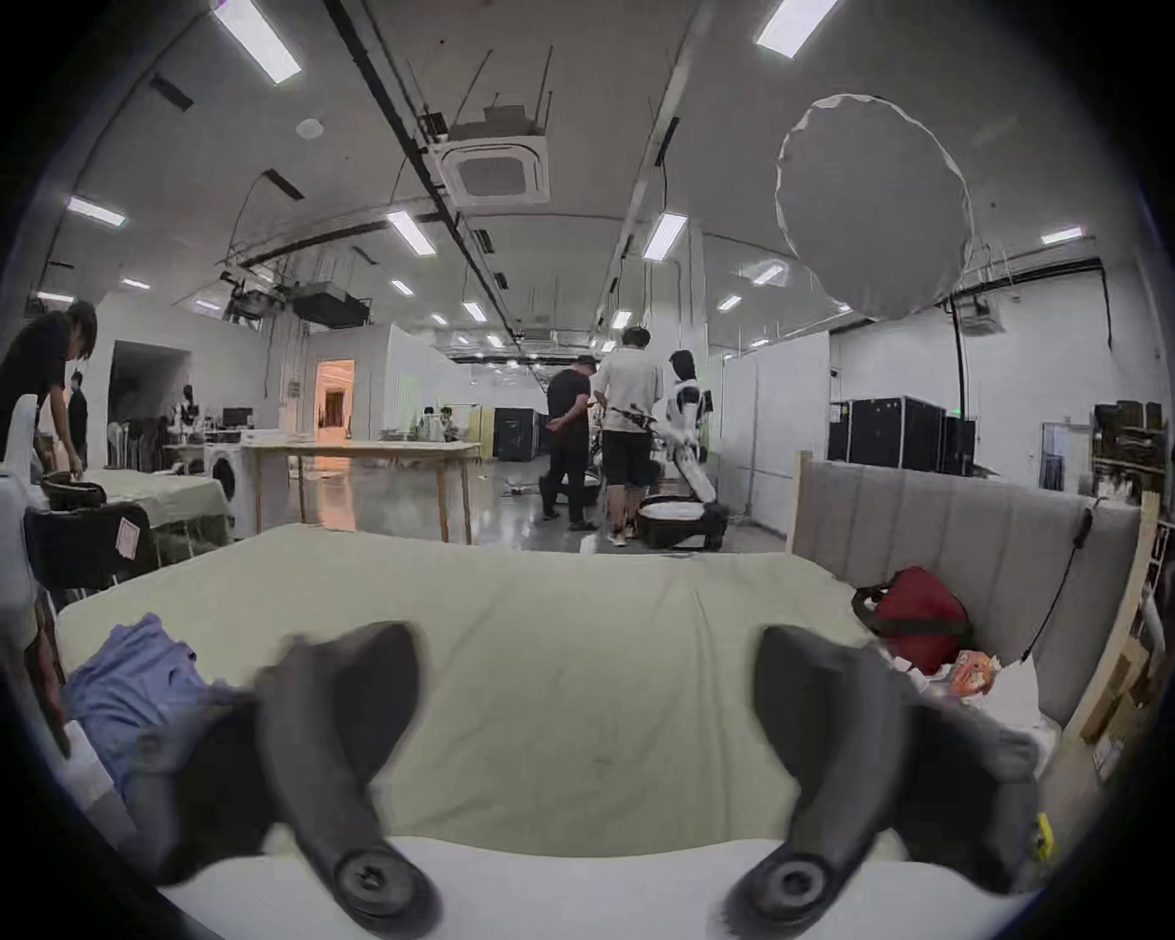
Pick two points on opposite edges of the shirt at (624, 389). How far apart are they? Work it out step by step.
True span ≈ 51.9 cm
Opposite edges: (595, 389), (663, 389)
Span in the image = 663 - 595 = 68 px
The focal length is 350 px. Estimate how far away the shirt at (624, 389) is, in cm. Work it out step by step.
Distance = focal length * true span / span in the image = 350 * 51.9 / 68 = 267.1 cm
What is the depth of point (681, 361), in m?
2.588
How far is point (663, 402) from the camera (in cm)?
262.1
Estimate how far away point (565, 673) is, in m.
0.506
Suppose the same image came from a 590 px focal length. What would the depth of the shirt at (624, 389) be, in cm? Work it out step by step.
Distance = focal length * true span / span in the image = 590 * 51.9 / 68 = 450.3 cm
